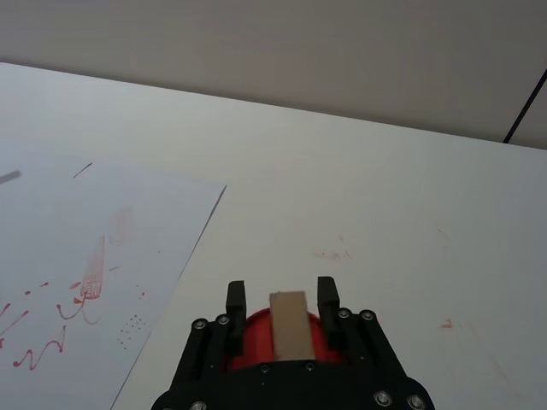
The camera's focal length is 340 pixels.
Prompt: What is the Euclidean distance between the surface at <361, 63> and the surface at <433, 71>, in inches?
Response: approx. 2.8 inches

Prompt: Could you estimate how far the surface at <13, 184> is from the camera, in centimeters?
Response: approx. 28.6 centimeters

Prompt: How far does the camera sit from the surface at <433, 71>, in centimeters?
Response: approx. 32.8 centimeters

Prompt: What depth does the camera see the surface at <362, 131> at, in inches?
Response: approx. 13.9 inches

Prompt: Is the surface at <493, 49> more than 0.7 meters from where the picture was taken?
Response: nope

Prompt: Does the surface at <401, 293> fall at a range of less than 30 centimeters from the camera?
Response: yep

